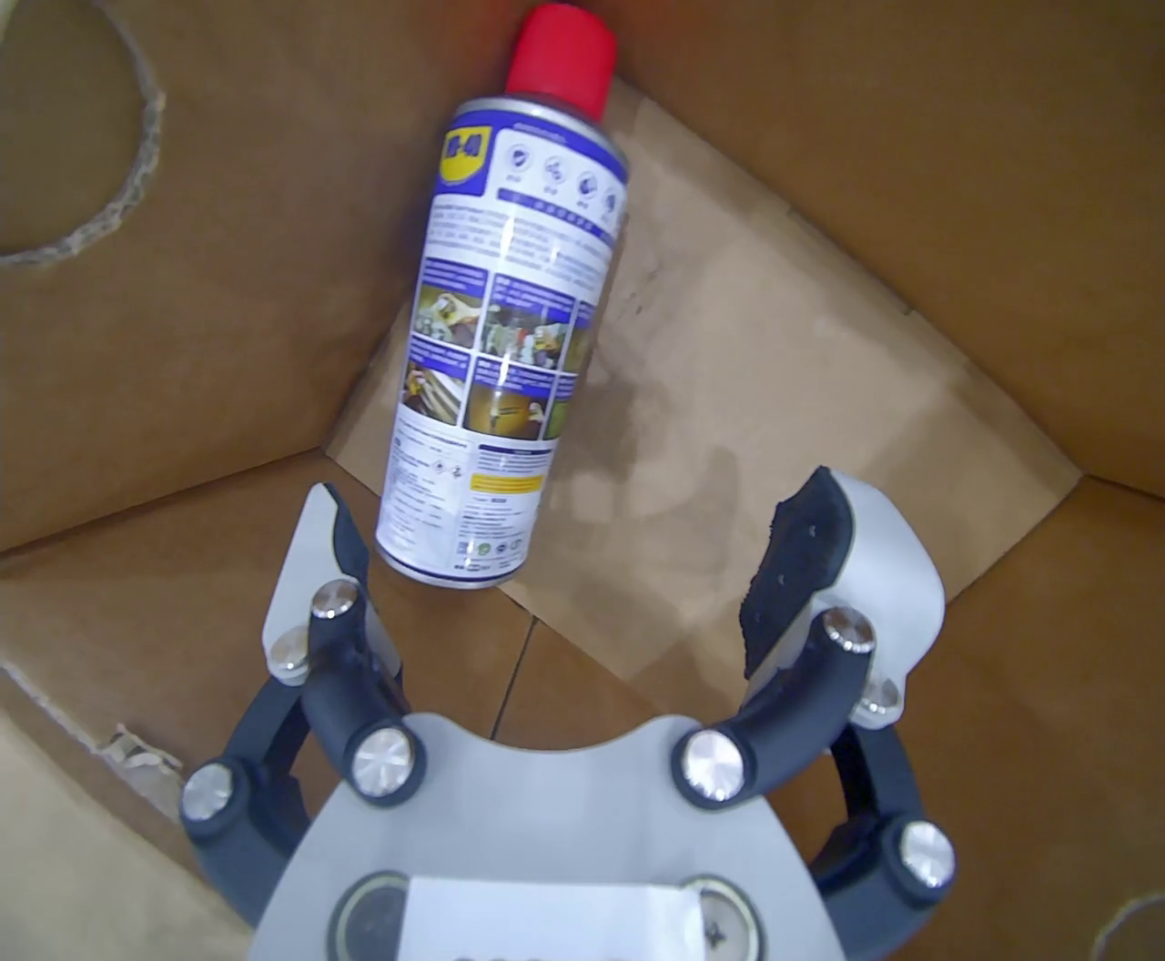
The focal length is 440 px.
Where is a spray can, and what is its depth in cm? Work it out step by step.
Pixel: (495, 365)
Endpoints: (418, 279), (597, 313)
Apparent size = sqrt((597 - 418)^2 + (313 - 279)^2) = 182 px
Actual size ≈ 6.0 cm
Distance from the camera = focal length * actual size / apparent size = 440 * 6.0 / 182 = 14.5 cm
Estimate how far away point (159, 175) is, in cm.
8.2
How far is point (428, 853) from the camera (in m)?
0.05
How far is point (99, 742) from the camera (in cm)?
9.2
